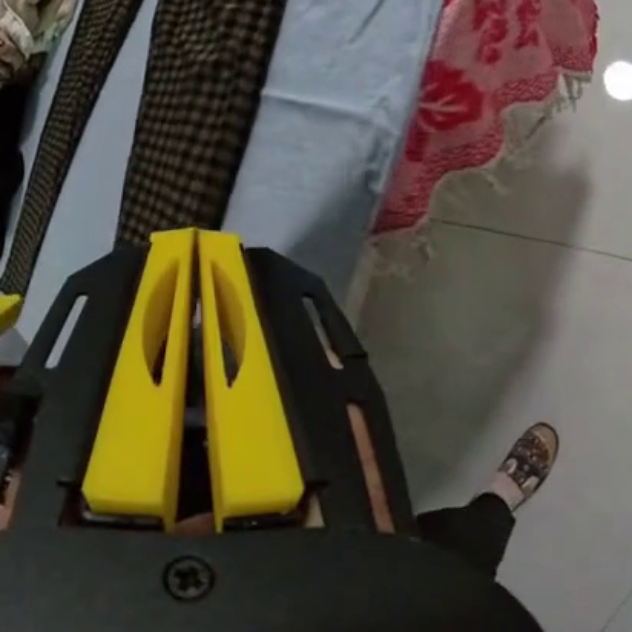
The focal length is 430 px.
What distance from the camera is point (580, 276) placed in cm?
106.4

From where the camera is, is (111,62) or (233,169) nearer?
(233,169)

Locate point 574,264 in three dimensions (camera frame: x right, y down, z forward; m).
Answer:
(0.701, -0.111, 1.074)

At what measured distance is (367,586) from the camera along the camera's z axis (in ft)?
0.174

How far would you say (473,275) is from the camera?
1238 mm

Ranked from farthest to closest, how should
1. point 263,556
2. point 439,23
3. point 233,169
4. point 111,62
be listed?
1. point 111,62
2. point 233,169
3. point 439,23
4. point 263,556

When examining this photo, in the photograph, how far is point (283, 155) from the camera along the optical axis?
1.289 ft

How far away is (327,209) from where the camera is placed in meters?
0.367

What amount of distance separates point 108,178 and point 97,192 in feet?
0.127

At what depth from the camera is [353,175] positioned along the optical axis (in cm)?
35.3

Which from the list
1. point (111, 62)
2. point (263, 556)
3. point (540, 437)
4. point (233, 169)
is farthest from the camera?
point (540, 437)

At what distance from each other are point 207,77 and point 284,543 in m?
0.510

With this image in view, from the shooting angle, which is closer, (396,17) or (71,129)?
(396,17)

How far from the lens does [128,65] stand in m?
0.579

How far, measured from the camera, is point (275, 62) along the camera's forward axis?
0.394 m

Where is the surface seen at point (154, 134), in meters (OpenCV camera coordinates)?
(-0.210, -0.243, 0.509)

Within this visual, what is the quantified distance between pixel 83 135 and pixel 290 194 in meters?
0.525

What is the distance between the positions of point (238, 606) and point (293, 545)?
0.011 m

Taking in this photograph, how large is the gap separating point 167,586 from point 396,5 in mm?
405

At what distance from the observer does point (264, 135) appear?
0.404 meters

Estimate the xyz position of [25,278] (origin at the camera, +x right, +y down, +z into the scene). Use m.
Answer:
(-0.618, -0.067, 0.775)

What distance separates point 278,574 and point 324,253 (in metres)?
0.328

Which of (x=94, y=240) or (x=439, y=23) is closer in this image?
(x=439, y=23)
